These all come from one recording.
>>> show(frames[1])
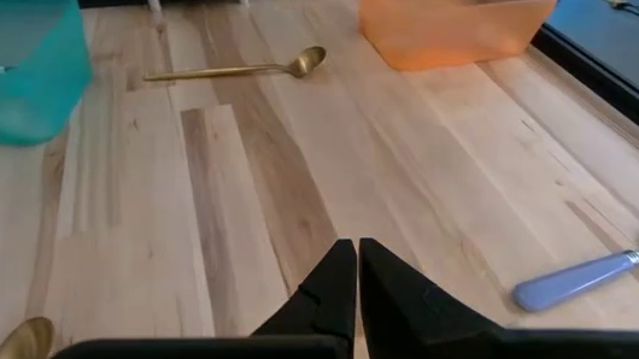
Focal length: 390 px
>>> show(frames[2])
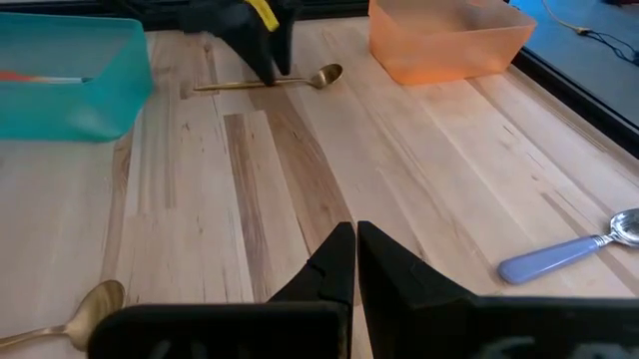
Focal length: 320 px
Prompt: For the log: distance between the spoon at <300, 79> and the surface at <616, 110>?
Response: 36.8 centimeters

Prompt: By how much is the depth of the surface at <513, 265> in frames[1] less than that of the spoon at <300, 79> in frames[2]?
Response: 14.4 centimeters

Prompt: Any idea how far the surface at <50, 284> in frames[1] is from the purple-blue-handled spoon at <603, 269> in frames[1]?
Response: 34.8 centimeters

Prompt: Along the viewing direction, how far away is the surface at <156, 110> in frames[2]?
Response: 34.7 centimeters

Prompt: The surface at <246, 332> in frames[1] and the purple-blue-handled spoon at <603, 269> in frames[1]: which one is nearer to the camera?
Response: the surface at <246, 332> in frames[1]

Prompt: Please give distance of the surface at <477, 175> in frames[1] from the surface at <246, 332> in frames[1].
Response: 21.2 centimeters

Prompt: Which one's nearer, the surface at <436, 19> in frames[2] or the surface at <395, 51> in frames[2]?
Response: the surface at <395, 51> in frames[2]

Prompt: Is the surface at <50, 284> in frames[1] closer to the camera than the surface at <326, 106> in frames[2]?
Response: yes

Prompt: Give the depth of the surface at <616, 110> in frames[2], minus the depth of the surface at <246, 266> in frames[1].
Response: 12.1 centimeters

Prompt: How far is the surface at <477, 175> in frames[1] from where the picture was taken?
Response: 31.2 centimeters

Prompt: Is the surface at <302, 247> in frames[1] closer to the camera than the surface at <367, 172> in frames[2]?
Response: yes

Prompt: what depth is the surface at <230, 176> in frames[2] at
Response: 29.2 centimeters

